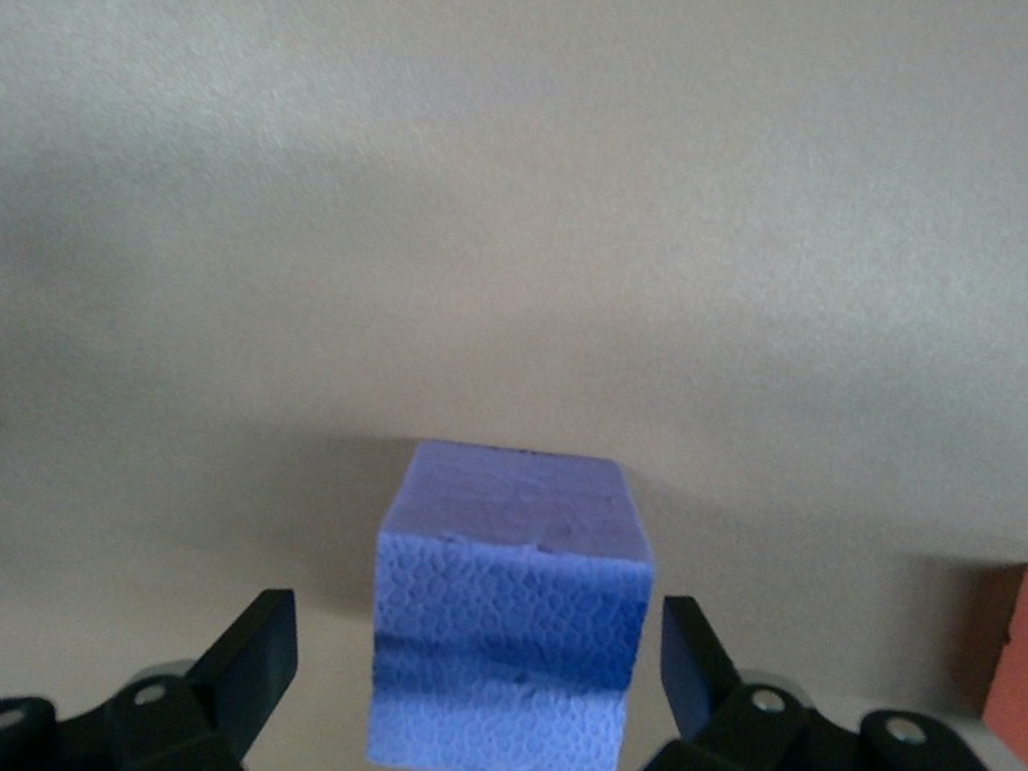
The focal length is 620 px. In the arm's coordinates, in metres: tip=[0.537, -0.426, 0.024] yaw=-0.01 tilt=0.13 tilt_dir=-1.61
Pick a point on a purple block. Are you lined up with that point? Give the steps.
Purple block: pixel (511, 603)
Spot straight below the gripper: (479, 627)
Offset right in the picture ≈ 0.010 m
Offset up in the picture ≈ 0.025 m
Picture right, in the arm's axes = (cos(yaw), sin(yaw)) = (cos(-0.01), sin(-0.01)) = (1.000, -0.010)
Picture up, in the arm's axes = (-sin(yaw), cos(yaw)) = (0.010, 1.000)
Move = offset right × picture right + offset up × picture up = 0.010 × (1.000, -0.010) + 0.025 × (0.010, 1.000) = (0.010, 0.025) m
New position = tip + move = (0.537, -0.426) + (0.010, 0.025) = (0.547, -0.401) m
Length of the move = √(0.010² + 0.025²) = 0.027 m
Lined up (within 0.02 m)? 0.027 ≥ 0.02, so no
